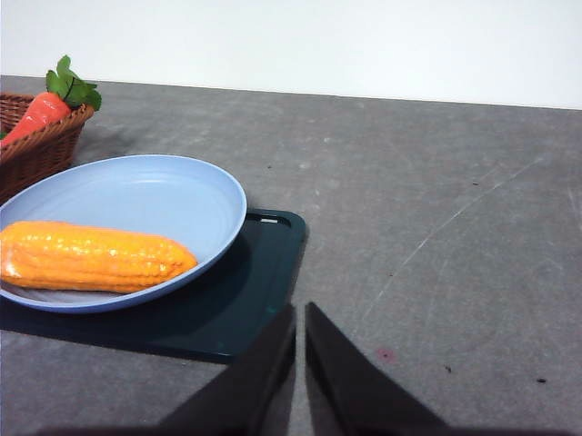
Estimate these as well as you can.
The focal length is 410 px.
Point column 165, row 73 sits 72 cm from the camera.
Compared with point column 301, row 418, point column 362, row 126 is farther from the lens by 36 cm.
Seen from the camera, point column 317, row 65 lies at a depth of 67 cm.
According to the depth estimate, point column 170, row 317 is 27 cm from the camera.
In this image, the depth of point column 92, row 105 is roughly 44 cm.
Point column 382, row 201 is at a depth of 40 cm.
